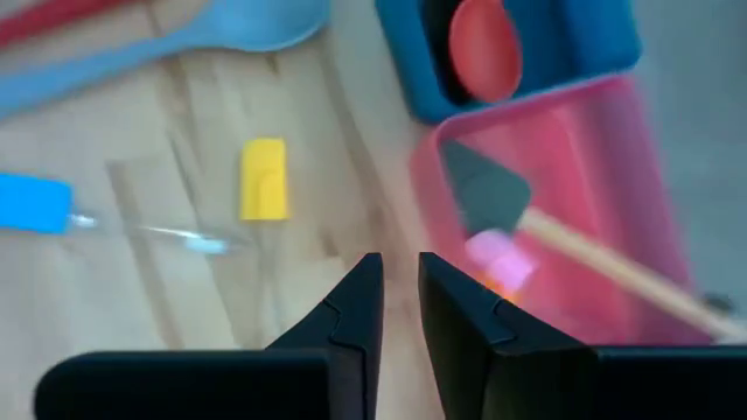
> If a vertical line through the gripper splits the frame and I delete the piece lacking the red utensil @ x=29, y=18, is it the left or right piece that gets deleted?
right
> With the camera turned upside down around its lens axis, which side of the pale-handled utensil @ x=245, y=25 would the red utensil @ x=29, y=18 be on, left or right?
right
